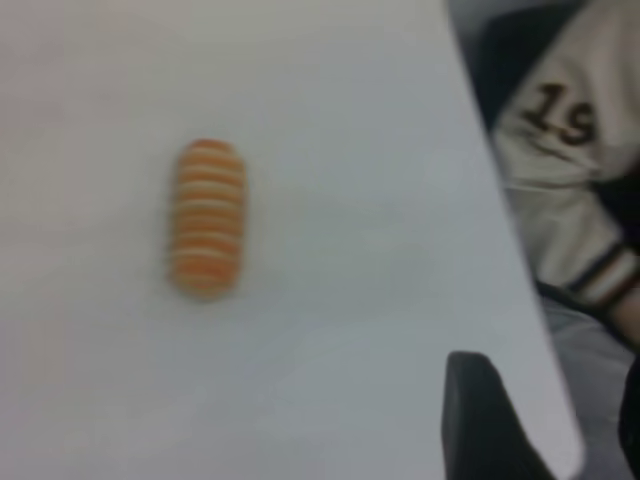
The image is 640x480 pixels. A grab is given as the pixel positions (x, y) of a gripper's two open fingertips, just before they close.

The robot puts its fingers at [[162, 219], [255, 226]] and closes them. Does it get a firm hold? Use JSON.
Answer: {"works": true}

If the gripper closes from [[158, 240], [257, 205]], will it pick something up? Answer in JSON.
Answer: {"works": true}

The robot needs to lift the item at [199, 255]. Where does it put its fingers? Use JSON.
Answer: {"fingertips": [[160, 220], [258, 222]]}

